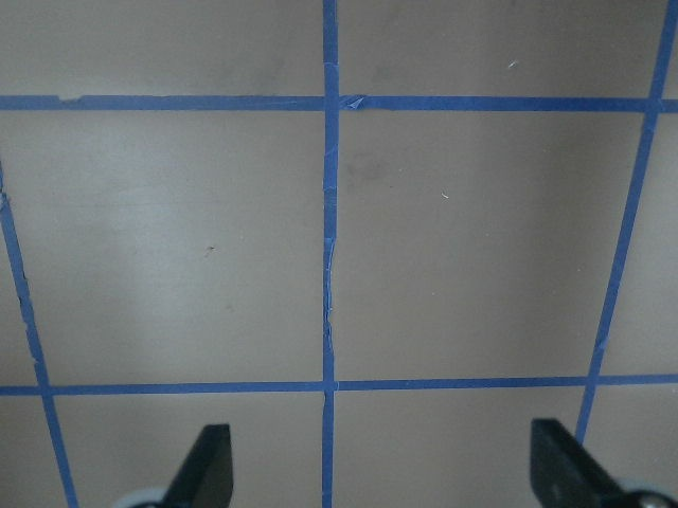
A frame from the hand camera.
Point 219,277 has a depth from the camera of 39 centimeters.
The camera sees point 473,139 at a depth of 36 centimeters.
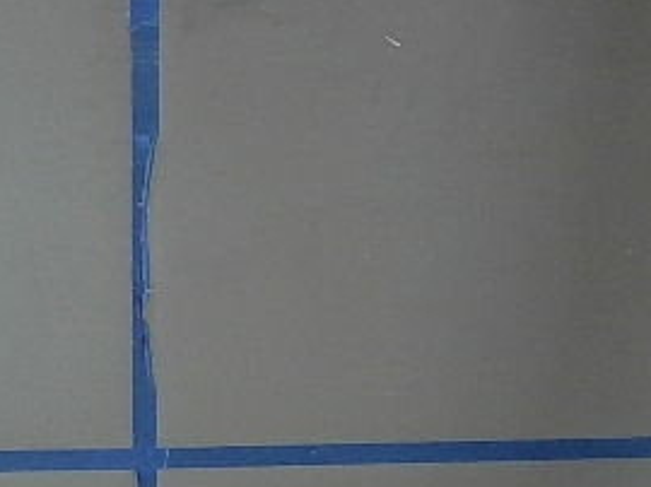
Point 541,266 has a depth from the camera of 44 centimeters.
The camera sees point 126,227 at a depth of 41 centimeters.
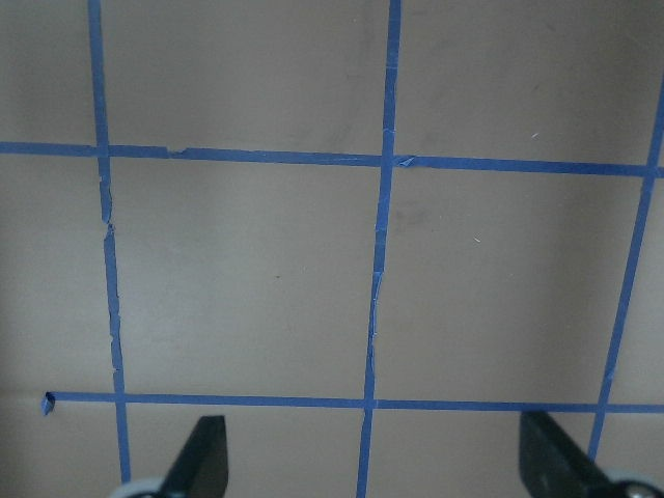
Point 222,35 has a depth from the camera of 39 centimeters.
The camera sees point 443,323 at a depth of 45 centimeters.
